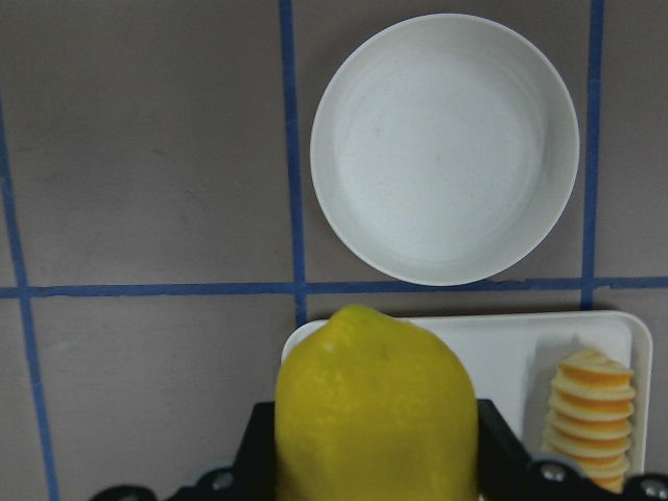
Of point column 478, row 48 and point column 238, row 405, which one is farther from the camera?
point column 238, row 405
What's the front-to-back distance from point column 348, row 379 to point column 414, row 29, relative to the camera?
21.8 cm
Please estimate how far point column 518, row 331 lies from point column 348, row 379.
31.6 cm
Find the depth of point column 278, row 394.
14.5 cm
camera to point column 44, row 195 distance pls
40.1 cm
